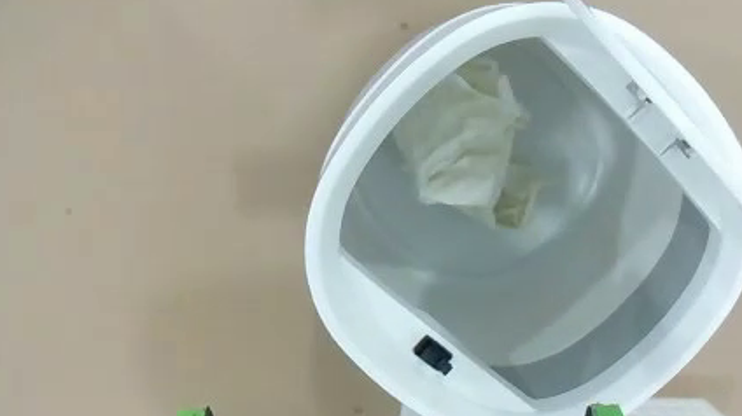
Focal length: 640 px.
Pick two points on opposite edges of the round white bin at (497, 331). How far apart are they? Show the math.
Physical size ~ 13.3 cm
Edges: (355, 361), (734, 135)
Apparent size = sqrt((734 - 355)**2 + (361 - 135)**2) = 441 px
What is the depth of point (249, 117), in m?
0.29
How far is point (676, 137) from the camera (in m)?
0.19
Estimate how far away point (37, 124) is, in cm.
27.3
